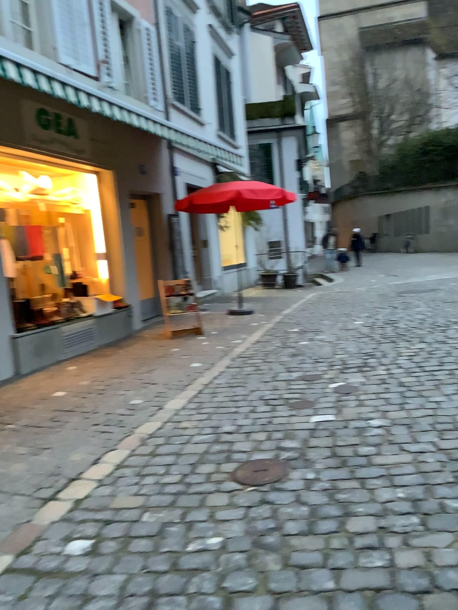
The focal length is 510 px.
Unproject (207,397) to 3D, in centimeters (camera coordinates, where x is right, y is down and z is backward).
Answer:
(-17, 81, -412)

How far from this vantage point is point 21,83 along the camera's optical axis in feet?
11.8

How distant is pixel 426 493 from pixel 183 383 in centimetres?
257

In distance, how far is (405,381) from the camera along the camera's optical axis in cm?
397

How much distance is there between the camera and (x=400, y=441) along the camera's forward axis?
2.92m

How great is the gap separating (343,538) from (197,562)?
598mm

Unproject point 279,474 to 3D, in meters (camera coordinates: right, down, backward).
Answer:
(0.27, 0.94, -2.70)

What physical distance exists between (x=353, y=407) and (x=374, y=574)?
1771 millimetres

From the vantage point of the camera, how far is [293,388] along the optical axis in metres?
4.16

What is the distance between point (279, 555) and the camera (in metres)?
2.02

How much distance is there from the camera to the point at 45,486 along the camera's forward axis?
285 centimetres

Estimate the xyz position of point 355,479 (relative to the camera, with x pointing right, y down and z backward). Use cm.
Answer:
(64, 91, -254)

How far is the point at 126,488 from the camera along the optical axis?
2.75 m

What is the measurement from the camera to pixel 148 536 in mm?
2277

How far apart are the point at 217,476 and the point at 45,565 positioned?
0.95m

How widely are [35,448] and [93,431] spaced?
396 millimetres

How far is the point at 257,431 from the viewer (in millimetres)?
3340
